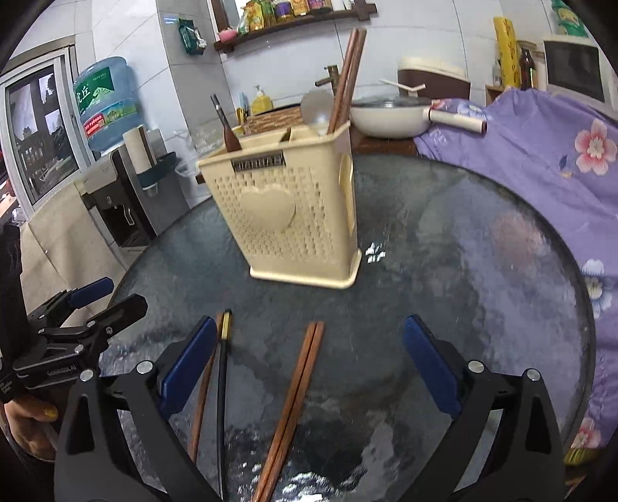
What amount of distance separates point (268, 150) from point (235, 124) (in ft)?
3.652

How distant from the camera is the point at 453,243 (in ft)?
0.869

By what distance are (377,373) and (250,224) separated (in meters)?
0.186

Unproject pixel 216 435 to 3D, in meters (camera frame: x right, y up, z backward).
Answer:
(-0.078, -0.157, -0.143)

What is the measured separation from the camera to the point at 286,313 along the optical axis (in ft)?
0.788

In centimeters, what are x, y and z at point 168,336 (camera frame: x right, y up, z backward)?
(-17.2, -10.7, -24.1)

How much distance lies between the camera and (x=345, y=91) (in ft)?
0.591

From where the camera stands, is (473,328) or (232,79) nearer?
(473,328)

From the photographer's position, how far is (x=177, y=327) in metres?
0.250

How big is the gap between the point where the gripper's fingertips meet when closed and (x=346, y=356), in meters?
0.088

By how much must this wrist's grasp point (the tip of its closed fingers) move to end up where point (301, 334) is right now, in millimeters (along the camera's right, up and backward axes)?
(-8, -44, -87)

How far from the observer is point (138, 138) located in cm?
59.4

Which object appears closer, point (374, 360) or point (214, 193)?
point (374, 360)

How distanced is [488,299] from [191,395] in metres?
0.310

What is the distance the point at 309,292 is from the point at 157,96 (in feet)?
3.282

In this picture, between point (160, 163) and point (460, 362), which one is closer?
point (460, 362)

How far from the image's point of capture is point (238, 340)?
0.730ft

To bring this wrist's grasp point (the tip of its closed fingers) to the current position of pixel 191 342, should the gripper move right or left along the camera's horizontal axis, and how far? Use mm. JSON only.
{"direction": "left", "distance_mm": 49}

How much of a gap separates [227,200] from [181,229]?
1.022ft

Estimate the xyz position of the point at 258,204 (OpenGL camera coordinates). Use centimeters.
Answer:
(-4.6, 4.1, -21.2)

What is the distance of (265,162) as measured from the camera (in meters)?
0.180

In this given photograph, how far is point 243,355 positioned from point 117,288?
33.8 centimetres

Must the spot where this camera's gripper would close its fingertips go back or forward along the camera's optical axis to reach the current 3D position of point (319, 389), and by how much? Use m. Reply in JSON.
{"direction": "forward", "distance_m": 0.040}

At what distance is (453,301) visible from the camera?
0.203m

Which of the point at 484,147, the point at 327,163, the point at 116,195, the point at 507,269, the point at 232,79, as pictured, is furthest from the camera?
the point at 232,79

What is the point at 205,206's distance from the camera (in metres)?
0.540

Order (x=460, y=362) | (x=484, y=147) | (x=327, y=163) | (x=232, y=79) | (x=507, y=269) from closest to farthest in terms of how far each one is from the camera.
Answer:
(x=460, y=362), (x=327, y=163), (x=507, y=269), (x=484, y=147), (x=232, y=79)
